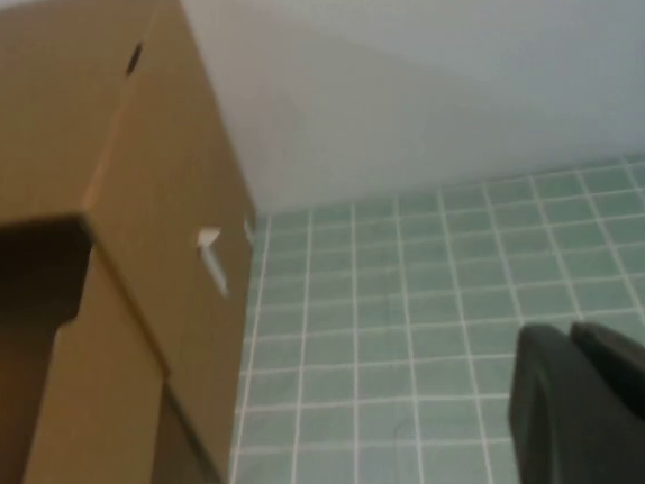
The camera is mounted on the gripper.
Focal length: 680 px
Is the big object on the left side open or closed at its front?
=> It looks open
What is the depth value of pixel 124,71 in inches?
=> Around 18.6 in
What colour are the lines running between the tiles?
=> White or pale grey
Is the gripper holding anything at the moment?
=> No, nothing visible
